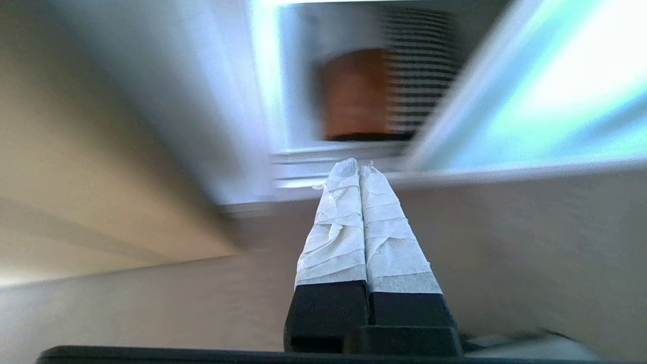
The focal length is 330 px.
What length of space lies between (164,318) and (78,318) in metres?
0.186

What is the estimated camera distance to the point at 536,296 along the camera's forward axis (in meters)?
0.827

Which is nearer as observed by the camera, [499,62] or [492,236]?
[499,62]

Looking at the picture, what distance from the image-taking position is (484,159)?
75.2cm

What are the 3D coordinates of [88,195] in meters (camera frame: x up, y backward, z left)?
(-0.009, -0.332, 0.240)

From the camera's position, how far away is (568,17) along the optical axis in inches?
15.45

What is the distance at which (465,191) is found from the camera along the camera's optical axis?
0.917 m

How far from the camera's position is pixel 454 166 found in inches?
30.45

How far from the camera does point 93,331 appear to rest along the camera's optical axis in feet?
2.352

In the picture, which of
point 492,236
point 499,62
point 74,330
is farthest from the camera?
point 492,236

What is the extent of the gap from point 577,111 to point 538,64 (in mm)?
212

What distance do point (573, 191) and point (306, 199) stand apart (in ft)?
2.546

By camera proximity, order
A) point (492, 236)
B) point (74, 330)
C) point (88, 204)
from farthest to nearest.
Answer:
point (492, 236)
point (74, 330)
point (88, 204)

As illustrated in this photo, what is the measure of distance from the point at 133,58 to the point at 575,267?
1.073 meters

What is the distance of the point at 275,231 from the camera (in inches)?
32.92

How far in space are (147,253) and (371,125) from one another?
526 millimetres

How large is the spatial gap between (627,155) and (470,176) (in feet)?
1.360

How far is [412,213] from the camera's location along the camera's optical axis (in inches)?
34.84

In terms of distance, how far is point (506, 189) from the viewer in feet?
3.042

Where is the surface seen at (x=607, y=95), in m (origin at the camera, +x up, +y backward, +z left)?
(0.158, -0.564, -0.494)

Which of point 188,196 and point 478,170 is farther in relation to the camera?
point 478,170

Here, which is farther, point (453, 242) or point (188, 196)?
point (453, 242)

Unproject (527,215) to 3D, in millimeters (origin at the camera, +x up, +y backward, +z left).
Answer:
(-80, -907, -570)
